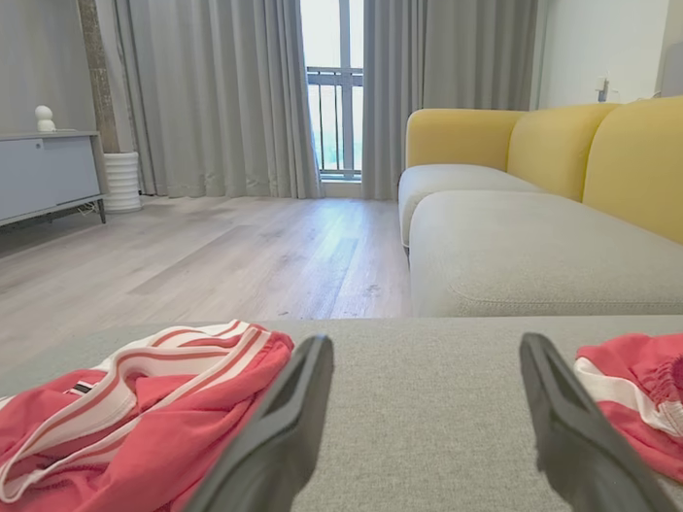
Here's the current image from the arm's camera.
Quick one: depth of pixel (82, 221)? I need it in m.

3.03

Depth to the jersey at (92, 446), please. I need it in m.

0.25

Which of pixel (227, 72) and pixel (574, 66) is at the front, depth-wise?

pixel (574, 66)

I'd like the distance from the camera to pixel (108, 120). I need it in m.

3.30

